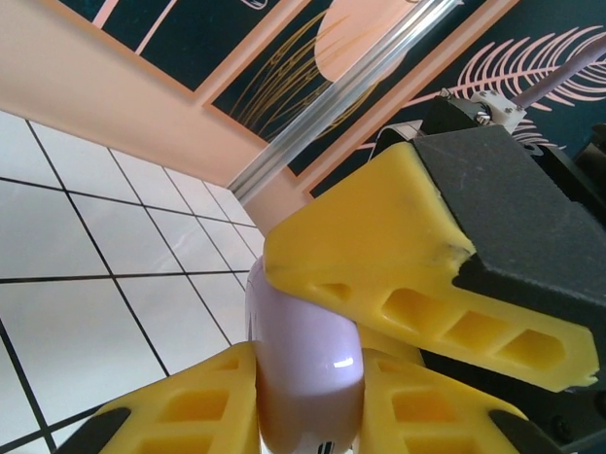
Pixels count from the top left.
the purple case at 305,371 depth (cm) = 6.9
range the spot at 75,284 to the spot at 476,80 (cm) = 69.9
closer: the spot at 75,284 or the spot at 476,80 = spot at 75,284
